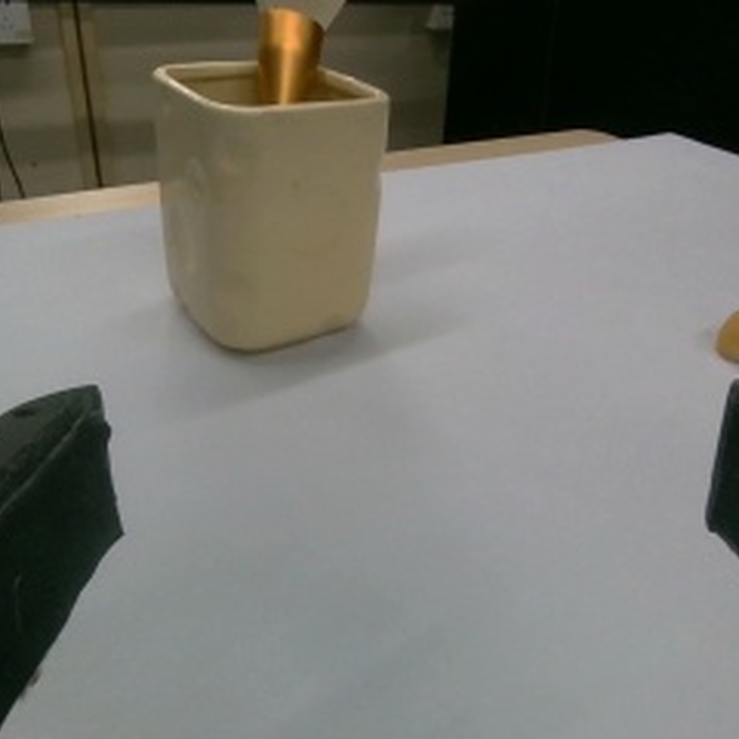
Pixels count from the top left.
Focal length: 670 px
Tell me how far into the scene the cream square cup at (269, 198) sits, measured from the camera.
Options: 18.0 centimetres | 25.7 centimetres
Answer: 25.7 centimetres
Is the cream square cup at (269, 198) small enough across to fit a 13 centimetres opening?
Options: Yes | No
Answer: Yes
